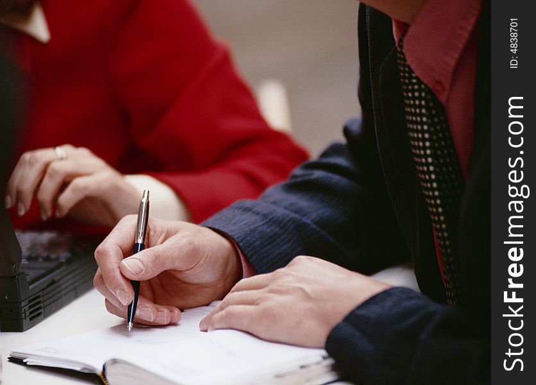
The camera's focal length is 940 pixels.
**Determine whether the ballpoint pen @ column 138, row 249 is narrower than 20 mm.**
yes

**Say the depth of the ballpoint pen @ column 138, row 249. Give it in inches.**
about 33.8 in

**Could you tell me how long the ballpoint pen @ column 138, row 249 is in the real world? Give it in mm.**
about 132 mm

